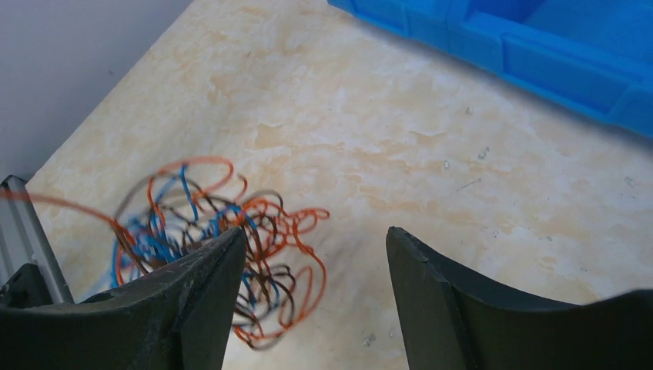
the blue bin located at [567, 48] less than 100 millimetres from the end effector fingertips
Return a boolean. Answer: False
